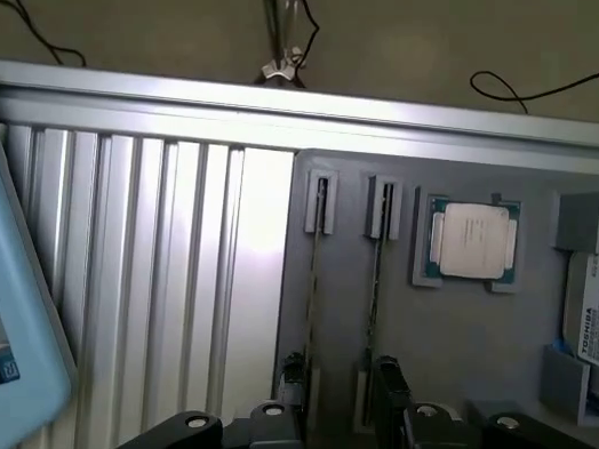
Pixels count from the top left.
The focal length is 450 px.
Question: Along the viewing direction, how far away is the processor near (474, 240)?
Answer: 25.4 centimetres.

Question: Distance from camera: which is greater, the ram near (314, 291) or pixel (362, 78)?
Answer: Pixel (362, 78).

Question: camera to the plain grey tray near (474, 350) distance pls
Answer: 26.8 centimetres.

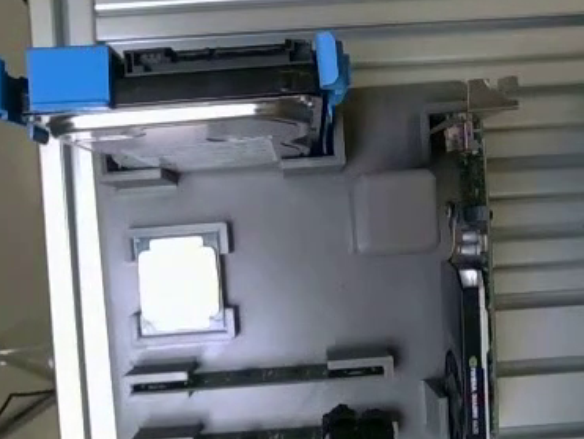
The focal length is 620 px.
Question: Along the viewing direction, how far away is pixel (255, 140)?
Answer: 25.4 centimetres.

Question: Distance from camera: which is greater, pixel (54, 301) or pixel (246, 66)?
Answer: Pixel (54, 301).

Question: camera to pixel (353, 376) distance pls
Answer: 32.9 centimetres.

